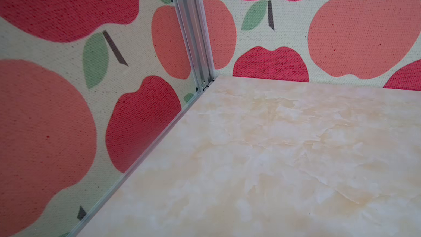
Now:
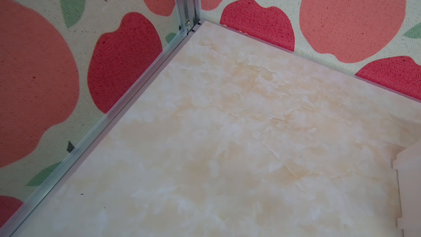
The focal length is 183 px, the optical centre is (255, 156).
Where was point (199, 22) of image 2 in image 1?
[213, 79]
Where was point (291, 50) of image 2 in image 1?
[306, 81]
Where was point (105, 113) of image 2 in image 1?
[123, 172]
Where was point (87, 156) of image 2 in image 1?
[93, 217]
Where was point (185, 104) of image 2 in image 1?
[204, 144]
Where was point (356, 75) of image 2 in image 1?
[384, 87]
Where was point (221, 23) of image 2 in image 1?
[234, 76]
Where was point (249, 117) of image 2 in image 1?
[277, 144]
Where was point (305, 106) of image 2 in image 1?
[339, 123]
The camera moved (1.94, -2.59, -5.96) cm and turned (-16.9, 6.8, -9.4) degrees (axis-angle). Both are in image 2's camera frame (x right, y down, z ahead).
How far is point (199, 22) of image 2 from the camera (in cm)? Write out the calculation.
In image 1: (213, 79)
Lens distortion: small, but non-square pixels can throw off triangulation
Estimated depth ~ 43.4 cm
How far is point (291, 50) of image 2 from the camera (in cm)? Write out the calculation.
In image 1: (306, 81)
Lens distortion: small, but non-square pixels can throw off triangulation
Estimated depth ~ 43.4 cm
